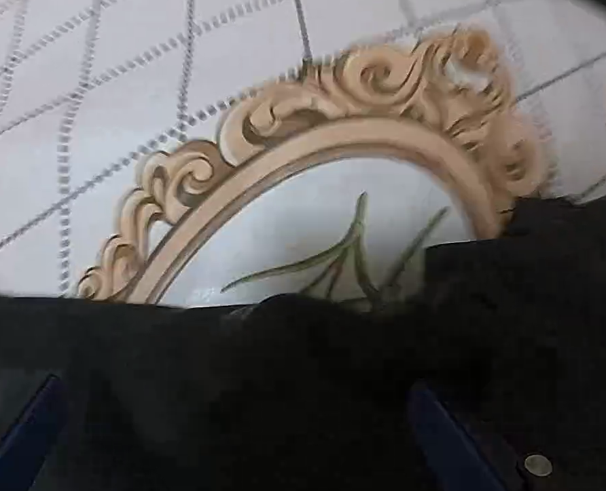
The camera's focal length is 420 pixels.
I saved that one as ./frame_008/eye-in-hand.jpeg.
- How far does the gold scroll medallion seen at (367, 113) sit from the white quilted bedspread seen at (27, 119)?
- 16.9cm.
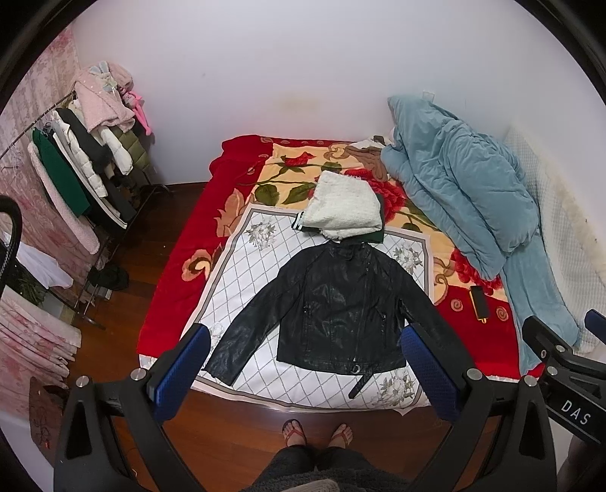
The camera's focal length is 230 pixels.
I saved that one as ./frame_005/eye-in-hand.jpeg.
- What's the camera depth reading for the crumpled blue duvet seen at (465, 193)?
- 81.2cm.
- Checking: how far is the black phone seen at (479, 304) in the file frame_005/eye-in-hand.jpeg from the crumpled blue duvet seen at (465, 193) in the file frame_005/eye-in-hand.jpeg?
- 48.7cm.
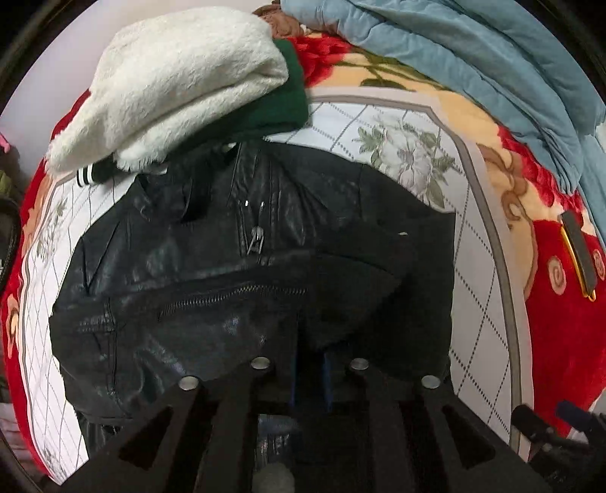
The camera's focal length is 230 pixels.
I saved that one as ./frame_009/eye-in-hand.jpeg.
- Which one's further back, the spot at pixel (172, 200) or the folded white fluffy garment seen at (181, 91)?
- The spot at pixel (172, 200).
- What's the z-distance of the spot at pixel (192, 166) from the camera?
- 23.8cm.
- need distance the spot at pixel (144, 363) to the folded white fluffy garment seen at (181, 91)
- 27.3cm.
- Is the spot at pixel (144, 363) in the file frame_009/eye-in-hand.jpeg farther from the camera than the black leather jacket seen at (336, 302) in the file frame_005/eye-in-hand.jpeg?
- Nope.
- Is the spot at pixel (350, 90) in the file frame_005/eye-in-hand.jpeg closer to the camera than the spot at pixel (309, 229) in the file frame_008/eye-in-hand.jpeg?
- Nope.
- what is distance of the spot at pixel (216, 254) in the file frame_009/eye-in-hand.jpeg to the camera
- 20.6cm.
